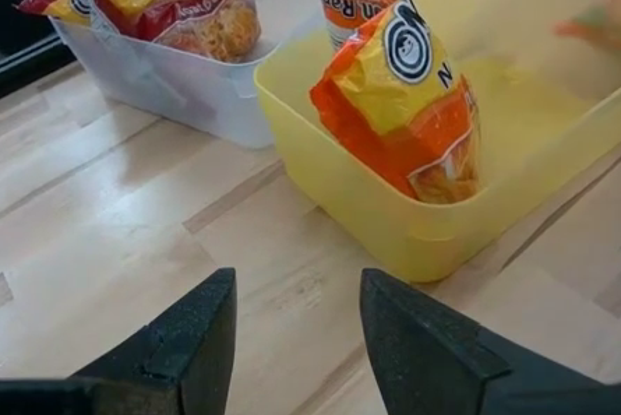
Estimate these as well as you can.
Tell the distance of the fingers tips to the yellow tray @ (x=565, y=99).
25.0 cm
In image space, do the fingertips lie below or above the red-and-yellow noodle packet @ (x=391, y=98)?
below
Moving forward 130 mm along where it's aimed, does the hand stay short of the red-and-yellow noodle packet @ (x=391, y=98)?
no
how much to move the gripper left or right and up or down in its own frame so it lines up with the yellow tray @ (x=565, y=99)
right 17.3 cm / up 2.5 cm
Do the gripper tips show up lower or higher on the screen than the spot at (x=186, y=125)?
lower
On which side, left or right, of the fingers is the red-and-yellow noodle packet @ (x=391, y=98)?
right
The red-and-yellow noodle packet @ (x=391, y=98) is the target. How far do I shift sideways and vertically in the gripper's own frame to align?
right 3.9 cm / up 3.6 cm
